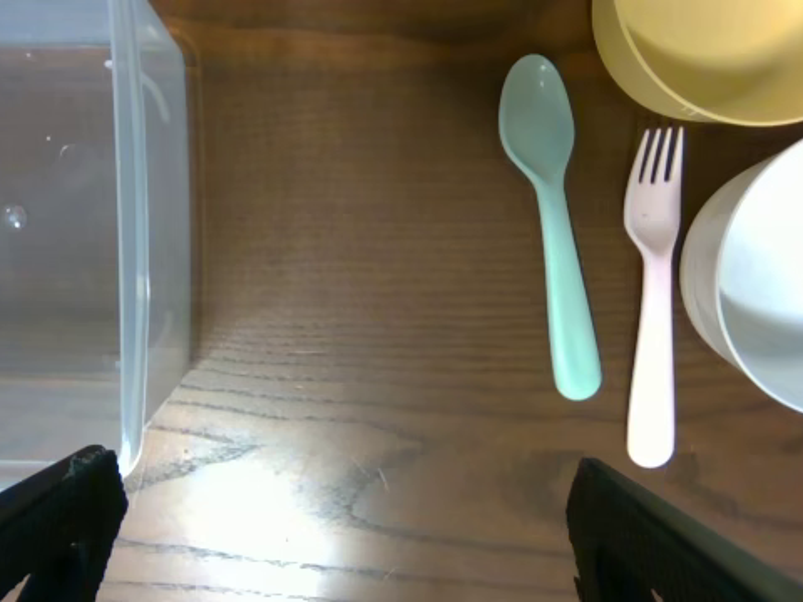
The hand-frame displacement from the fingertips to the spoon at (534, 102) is 87mm to the right, 50mm up and 186mm forward.
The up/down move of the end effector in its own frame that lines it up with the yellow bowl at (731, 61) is 68mm up.
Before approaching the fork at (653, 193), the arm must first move 144mm to the right and 12mm up.
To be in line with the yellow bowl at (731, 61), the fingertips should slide 178mm to the right.
